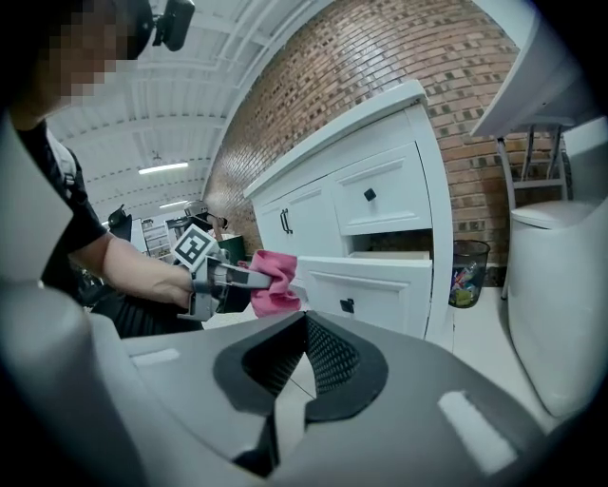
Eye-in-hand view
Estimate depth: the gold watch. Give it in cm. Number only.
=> Can't see any gold watch.
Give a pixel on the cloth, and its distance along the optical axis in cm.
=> [274, 281], 24.0 cm
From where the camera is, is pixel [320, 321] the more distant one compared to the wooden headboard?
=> Can't see any wooden headboard.
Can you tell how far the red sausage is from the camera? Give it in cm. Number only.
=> No red sausage in this image.
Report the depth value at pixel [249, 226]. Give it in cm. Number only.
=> 223.8
